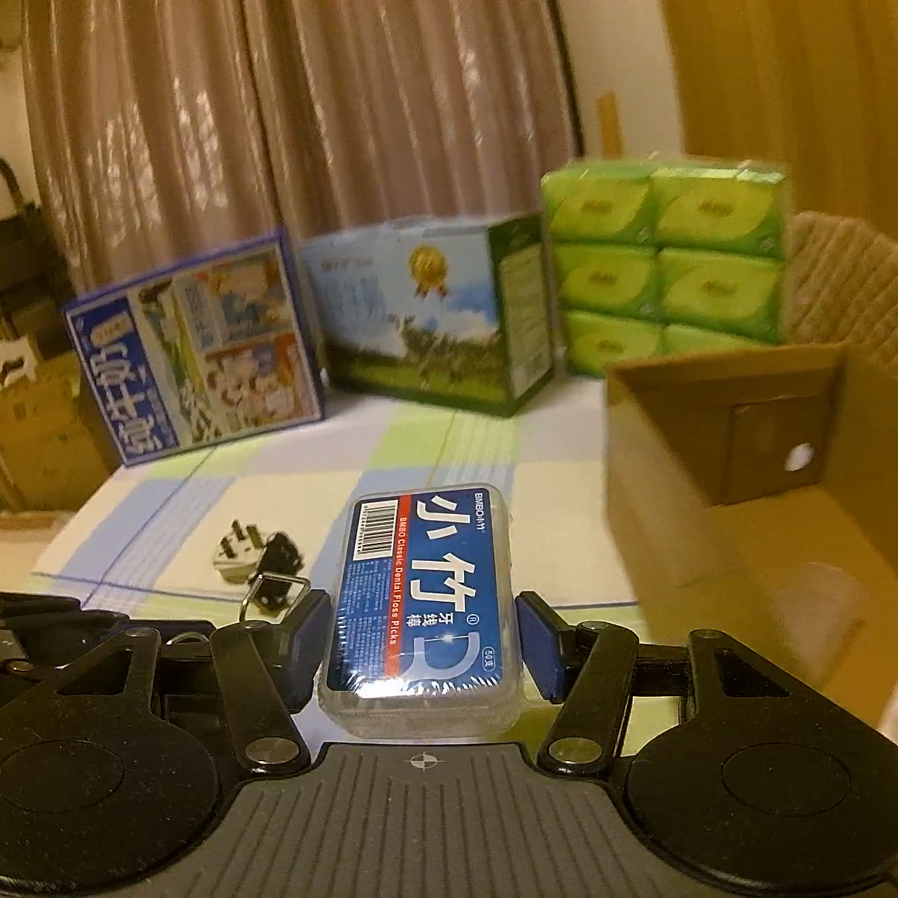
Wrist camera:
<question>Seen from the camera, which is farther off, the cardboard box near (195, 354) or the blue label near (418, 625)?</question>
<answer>The cardboard box lies farther out.</answer>
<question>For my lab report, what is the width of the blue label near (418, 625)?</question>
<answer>Around 1.6 inches across.</answer>
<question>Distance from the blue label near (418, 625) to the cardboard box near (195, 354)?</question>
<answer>About 20.3 inches, straight-line.</answer>
